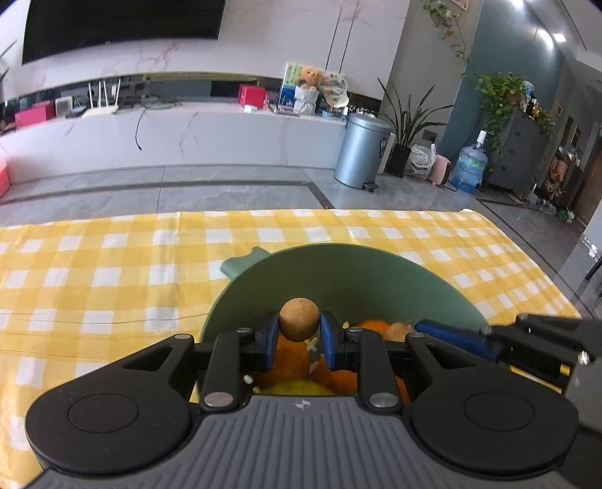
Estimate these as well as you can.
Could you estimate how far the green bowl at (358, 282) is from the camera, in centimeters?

about 22cm

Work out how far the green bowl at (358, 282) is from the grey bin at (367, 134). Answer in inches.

about 53in

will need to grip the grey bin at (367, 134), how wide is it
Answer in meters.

about 0.23m

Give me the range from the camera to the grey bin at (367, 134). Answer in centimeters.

about 137cm

